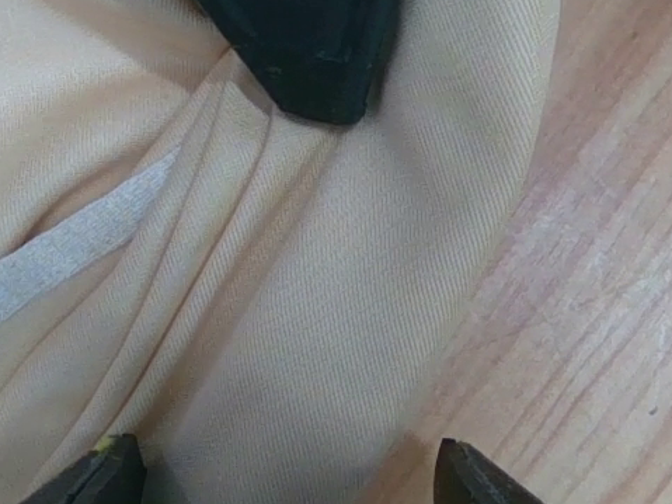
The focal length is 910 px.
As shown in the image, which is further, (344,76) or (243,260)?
(243,260)

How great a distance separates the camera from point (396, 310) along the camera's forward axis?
147 mm

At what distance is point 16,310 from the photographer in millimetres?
157

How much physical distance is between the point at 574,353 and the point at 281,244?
55 mm

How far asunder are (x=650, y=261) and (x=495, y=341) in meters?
0.03

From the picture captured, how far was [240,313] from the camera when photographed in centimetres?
15.4

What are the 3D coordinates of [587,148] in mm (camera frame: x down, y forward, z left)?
(-18, 164, -44)

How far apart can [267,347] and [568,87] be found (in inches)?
2.74

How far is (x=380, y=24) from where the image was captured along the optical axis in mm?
134

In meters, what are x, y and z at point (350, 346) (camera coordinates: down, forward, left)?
(0.015, 0.147, -0.002)

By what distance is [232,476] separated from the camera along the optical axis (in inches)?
5.90

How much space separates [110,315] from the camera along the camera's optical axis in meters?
0.16

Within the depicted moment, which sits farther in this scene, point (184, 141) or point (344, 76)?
point (184, 141)

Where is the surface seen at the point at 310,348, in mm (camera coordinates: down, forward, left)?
(16, 148, 4)

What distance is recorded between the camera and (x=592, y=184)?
0.16 meters

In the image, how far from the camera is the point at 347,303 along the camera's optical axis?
0.15 meters

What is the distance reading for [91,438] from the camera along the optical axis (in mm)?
155

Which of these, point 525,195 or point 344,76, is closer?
point 344,76

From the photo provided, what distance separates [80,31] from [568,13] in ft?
0.28

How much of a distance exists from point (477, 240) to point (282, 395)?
0.131 ft

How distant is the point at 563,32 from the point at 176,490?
4.08 inches
